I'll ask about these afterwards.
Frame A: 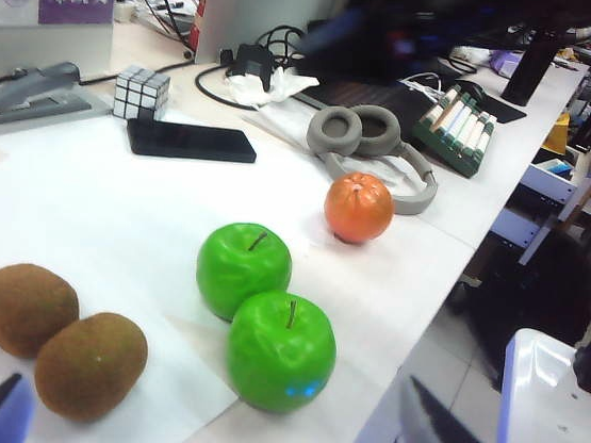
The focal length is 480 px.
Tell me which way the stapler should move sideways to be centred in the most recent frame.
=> right
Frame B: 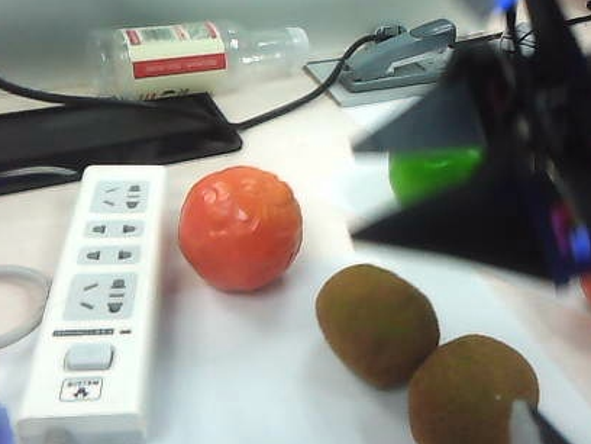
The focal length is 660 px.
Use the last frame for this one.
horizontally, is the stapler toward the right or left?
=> right
